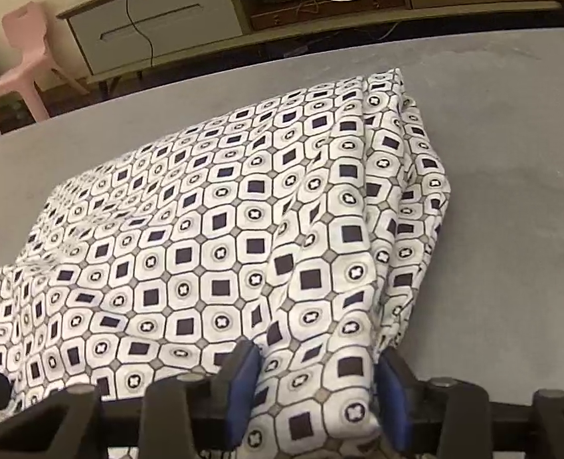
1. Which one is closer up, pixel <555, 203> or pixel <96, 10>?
Pixel <555, 203>
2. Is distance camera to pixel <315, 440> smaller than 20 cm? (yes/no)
Yes
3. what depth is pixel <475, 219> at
22 cm
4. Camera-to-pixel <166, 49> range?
157 cm
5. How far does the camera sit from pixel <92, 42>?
160 cm
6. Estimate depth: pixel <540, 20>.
121 cm
